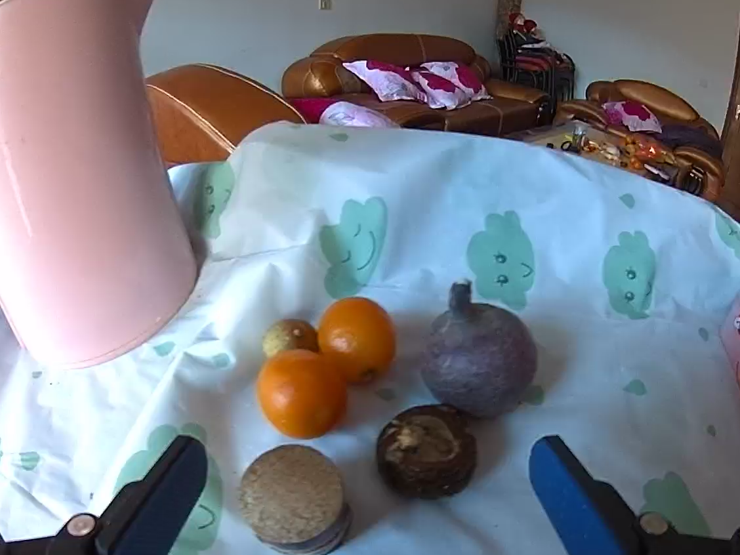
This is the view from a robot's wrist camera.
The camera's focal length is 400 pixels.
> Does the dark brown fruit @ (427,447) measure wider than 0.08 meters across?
No
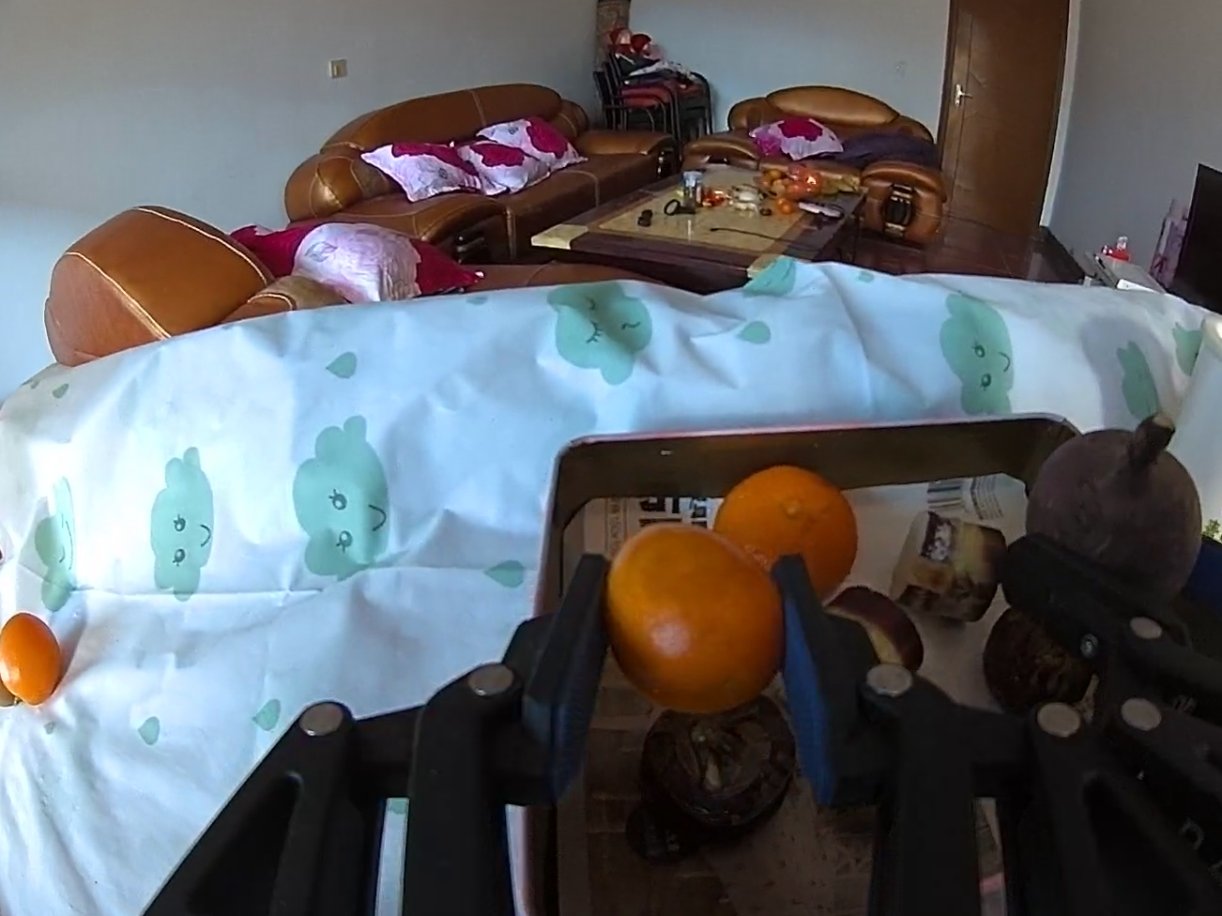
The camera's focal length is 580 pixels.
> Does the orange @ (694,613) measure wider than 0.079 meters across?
No
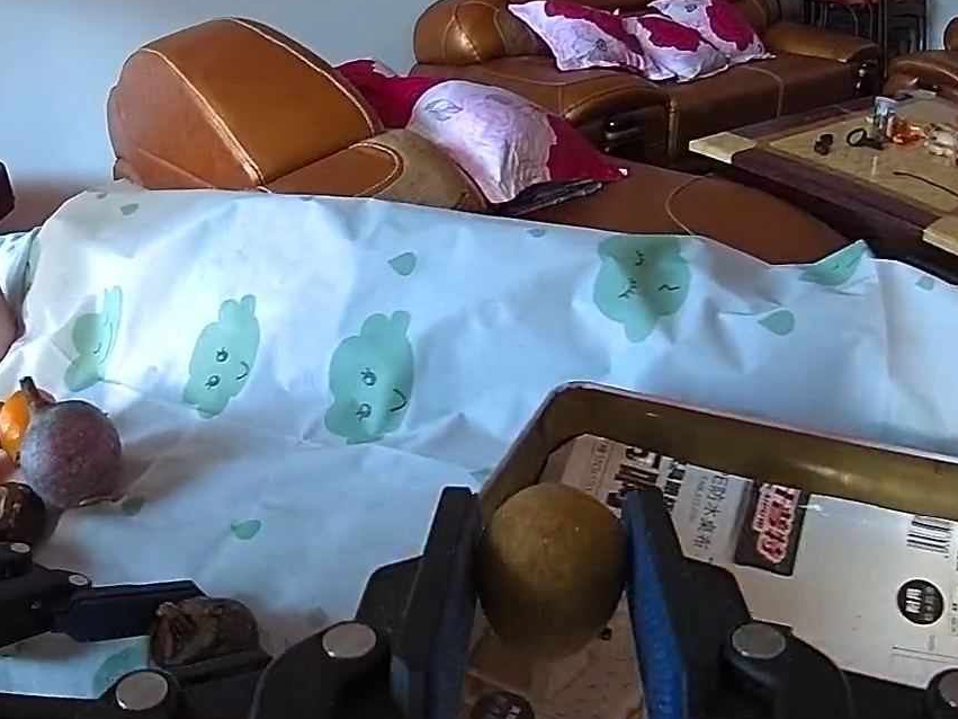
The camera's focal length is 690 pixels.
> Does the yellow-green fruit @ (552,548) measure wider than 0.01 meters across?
Yes
